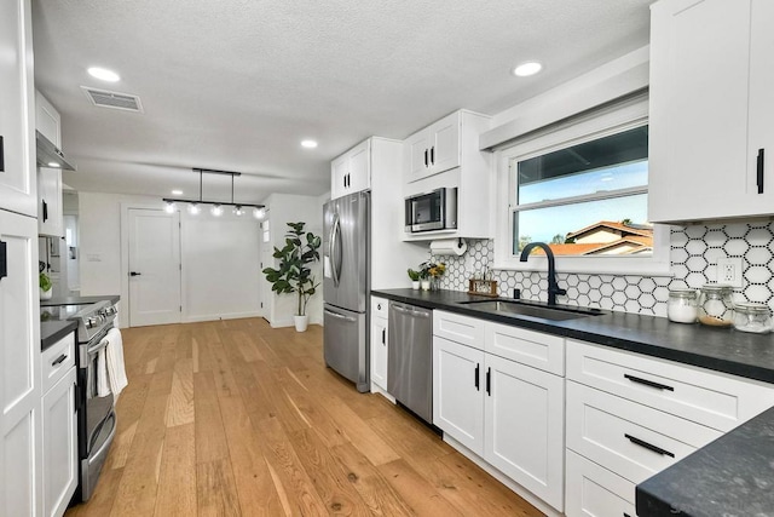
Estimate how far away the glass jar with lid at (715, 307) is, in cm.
159.0
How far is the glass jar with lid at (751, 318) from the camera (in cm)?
145.7
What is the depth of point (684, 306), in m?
1.666
